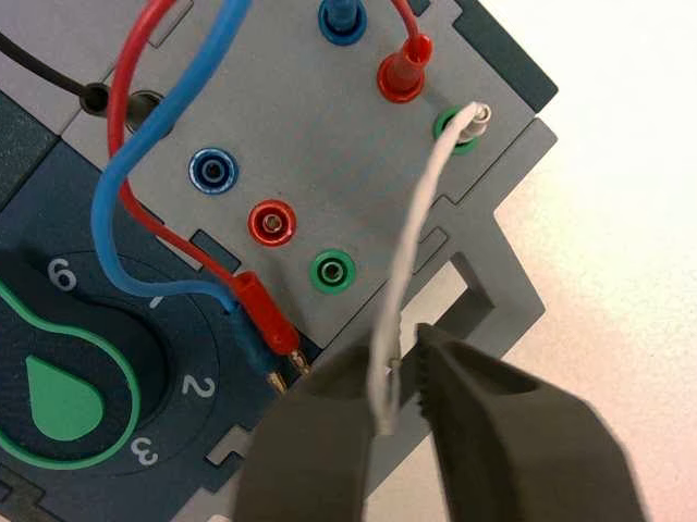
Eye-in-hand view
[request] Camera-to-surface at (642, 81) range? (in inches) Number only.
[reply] 8.7
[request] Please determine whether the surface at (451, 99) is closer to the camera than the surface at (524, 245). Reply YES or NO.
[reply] YES
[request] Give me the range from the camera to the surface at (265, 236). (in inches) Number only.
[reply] 5.5
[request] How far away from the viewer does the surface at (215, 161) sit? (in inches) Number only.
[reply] 5.3
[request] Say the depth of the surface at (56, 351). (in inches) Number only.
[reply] 4.9
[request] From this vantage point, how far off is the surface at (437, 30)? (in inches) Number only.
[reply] 5.2
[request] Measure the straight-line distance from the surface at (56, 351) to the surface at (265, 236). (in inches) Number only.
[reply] 2.5
